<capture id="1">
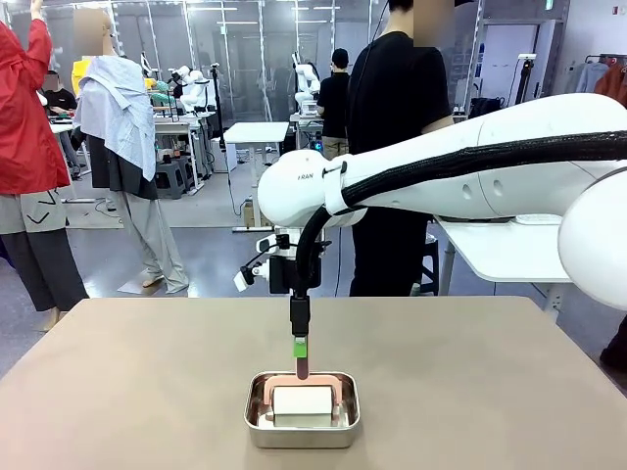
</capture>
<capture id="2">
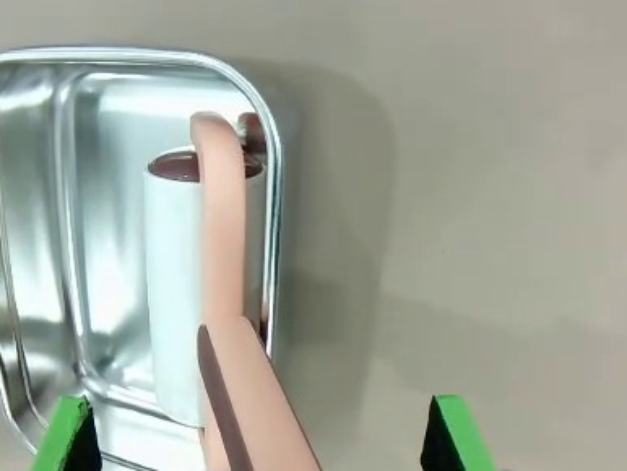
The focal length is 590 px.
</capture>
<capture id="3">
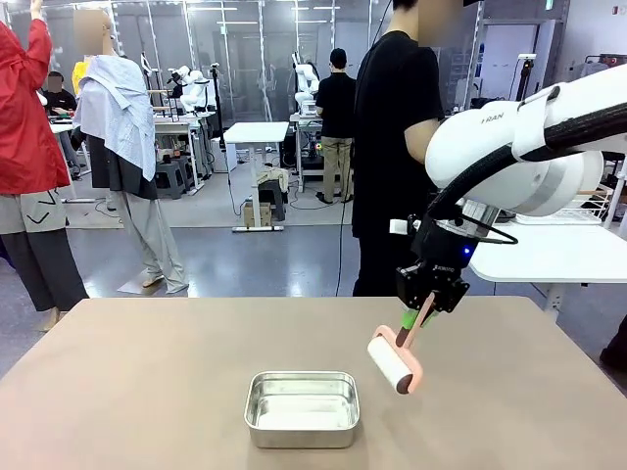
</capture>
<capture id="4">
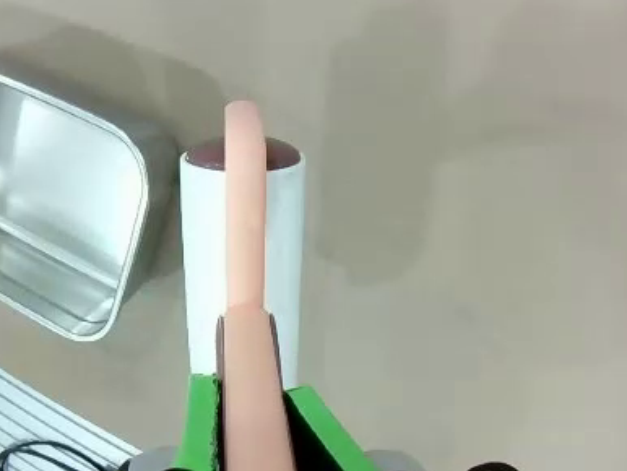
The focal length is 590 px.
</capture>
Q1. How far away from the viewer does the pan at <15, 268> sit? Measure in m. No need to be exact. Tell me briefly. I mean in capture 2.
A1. From the lens, the pan at <15, 268> is about 0.23m away.

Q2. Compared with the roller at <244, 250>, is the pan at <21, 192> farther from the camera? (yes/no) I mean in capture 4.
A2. Yes

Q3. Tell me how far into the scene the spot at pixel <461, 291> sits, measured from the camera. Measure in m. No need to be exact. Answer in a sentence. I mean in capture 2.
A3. Measured from the camera, the spot at pixel <461, 291> is 0.22m away.

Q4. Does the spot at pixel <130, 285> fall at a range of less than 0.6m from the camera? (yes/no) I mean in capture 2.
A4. Yes

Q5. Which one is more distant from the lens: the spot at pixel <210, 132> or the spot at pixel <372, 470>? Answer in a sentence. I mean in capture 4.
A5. As for the spot at pixel <210, 132> and the spot at pixel <372, 470>, the farther away is the spot at pixel <210, 132>.

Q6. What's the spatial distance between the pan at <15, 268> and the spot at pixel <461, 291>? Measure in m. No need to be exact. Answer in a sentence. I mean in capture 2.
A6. The distance of the pan at <15, 268> from the spot at pixel <461, 291> is about 0.18m.

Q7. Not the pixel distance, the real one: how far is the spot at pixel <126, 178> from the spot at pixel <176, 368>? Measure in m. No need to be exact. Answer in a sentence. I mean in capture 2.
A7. The estimated distance from the spot at pixel <176, 368> to the spot at pixel <126, 178> is 0.09m.

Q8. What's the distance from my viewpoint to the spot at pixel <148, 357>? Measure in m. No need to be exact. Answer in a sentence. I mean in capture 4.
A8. From the lens, the spot at pixel <148, 357> is about 0.37m away.

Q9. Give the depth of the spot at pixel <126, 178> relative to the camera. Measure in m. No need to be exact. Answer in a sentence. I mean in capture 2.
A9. Looking through the camera, the spot at pixel <126, 178> is about 0.25m away.

